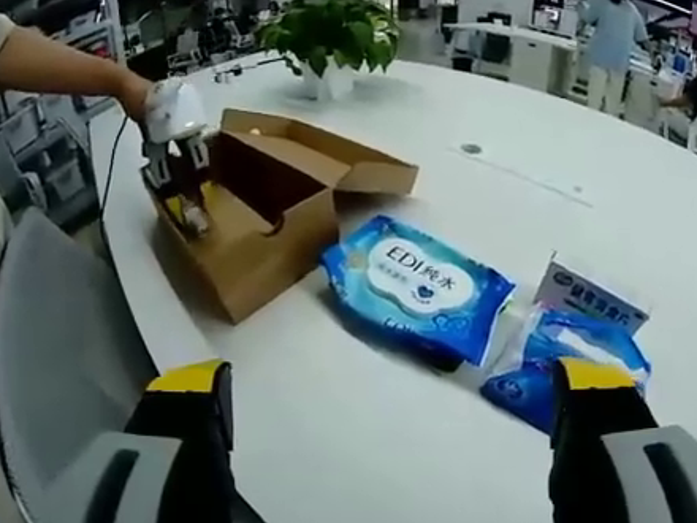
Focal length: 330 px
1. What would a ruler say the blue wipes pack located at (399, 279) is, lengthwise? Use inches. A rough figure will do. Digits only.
7
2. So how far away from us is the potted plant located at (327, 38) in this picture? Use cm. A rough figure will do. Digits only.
71
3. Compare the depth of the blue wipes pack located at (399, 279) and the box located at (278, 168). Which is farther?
box
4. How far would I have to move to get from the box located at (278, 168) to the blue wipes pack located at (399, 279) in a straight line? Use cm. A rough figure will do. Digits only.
22
